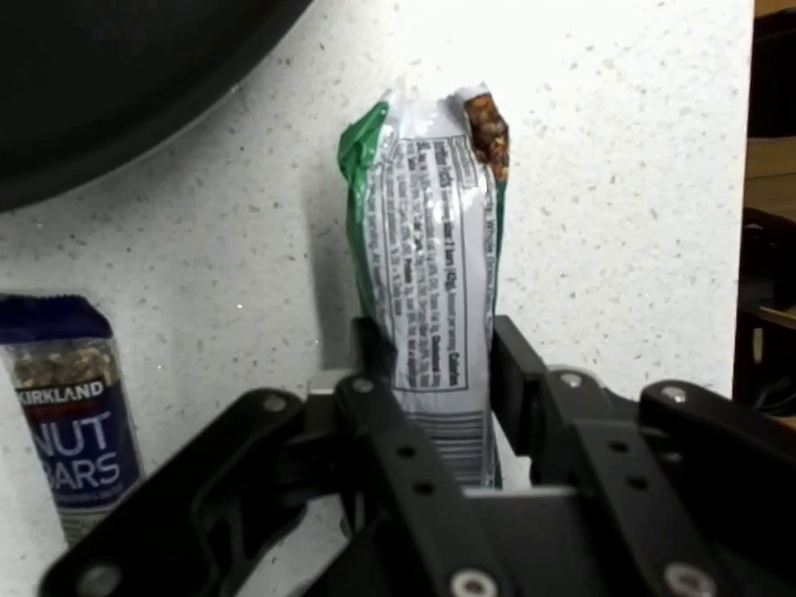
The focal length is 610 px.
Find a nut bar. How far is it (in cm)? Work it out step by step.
Location: (72, 406)
Endpoints: (26, 421), (122, 383)
Span in pixels = sqrt((122 - 26)^2 + (421 - 383)^2) = 103 px
True span ≈ 3.3 cm
Depth = focal length * true span / span in pixels = 610 * 3.3 / 103 = 19.5 cm
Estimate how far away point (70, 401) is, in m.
0.200
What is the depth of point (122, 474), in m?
0.210
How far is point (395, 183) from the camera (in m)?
0.149
